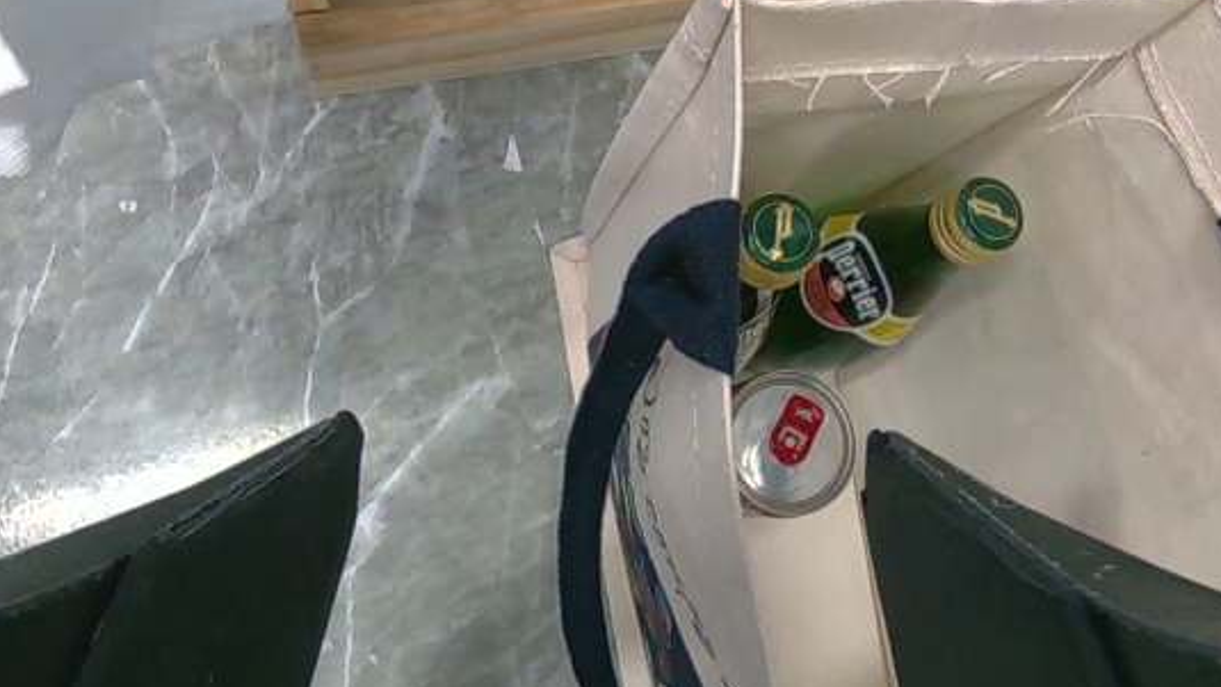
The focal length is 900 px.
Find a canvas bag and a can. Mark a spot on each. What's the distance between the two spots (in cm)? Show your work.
Canvas bag: pixel (1146, 391), depth ~ 29.4 cm
Can: pixel (793, 421), depth ~ 31.8 cm
Offset in the image plane ~ 11.4 cm
Depth offset = 31.8 - 29.4 = 2.4 cm
Total distance = sqrt(offset in the image plane**2 + depth offset**2) = sqrt(11.4**2 + 2.4**2) = 11.6 cm
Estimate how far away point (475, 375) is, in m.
0.427
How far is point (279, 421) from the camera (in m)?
0.402
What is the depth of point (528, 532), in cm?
41.9
